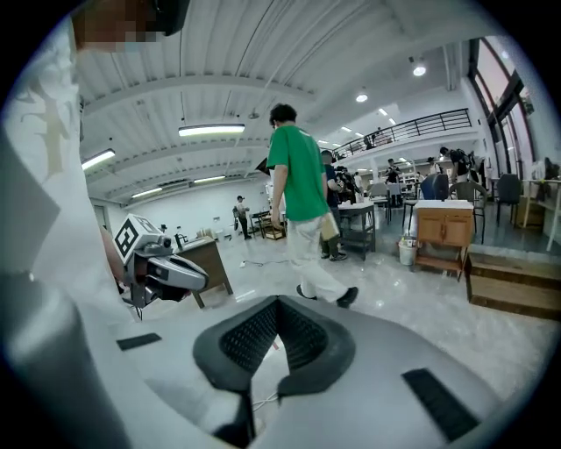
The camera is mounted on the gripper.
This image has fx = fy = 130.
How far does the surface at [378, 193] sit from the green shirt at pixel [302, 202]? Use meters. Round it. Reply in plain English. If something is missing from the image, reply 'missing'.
About 2.3 meters, straight-line.
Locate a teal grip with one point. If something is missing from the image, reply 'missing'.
missing
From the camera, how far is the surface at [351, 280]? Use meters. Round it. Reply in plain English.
1.4 meters from the camera.
